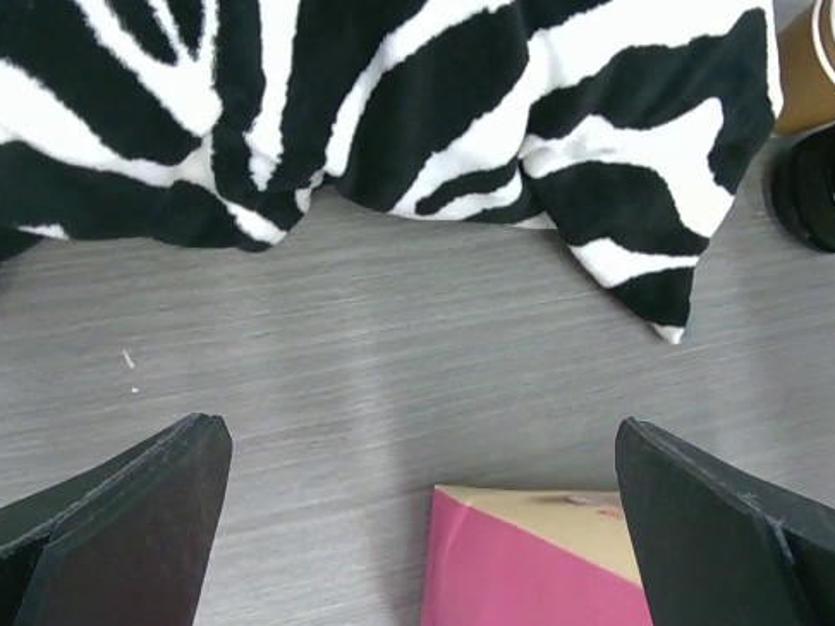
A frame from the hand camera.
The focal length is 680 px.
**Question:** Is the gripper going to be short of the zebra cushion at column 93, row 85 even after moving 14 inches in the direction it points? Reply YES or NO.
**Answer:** NO

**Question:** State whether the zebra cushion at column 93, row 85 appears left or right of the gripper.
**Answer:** I'm going with left.

